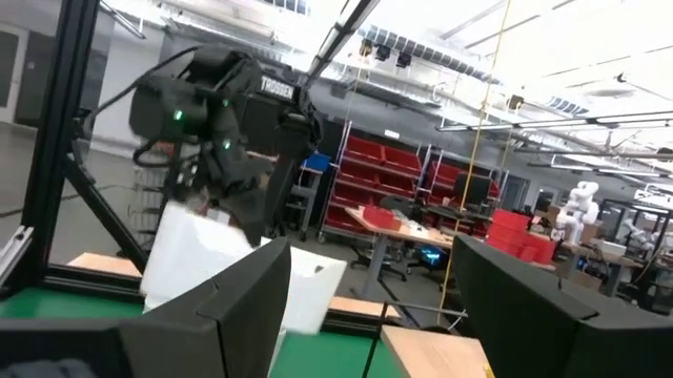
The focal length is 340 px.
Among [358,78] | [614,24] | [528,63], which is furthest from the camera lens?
[358,78]

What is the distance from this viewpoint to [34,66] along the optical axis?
3930 mm

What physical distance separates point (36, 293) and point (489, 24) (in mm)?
4121

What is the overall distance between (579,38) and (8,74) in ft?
20.58

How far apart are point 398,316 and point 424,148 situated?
3.93m

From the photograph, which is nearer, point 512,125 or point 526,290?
point 526,290

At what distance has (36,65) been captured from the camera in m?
3.94

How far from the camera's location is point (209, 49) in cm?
40.6

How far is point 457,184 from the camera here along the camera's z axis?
441.0 centimetres

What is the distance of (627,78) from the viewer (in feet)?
12.15

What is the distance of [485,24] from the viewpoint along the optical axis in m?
3.54

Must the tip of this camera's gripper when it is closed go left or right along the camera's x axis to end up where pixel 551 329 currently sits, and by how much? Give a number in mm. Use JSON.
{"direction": "right", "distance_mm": 30}

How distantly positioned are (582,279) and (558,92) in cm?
244.5

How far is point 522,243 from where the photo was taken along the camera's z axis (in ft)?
8.86

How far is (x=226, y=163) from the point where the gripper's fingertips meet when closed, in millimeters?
343

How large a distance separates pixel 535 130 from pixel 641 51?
1572 millimetres

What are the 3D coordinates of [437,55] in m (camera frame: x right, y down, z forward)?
(1.160, -1.579, 3.918)

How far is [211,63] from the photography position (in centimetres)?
39.8

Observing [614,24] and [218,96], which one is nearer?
[218,96]

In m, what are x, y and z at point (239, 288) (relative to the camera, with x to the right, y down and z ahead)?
(-0.020, 0.020, 0.070)

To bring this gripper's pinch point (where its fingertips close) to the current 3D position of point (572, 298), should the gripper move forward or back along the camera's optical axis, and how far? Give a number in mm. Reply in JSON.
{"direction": "back", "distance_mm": 45}

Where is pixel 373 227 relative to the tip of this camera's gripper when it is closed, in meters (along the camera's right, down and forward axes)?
(0.243, 0.242, 2.302)

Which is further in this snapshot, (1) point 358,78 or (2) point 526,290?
(1) point 358,78

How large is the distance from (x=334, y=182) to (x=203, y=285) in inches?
157.36

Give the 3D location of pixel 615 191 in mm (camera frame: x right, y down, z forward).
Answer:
(3929, 13, 4739)

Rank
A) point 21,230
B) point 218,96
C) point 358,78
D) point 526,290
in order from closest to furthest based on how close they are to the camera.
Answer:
point 526,290 < point 218,96 < point 21,230 < point 358,78

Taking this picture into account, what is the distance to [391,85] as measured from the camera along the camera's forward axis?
472.2cm
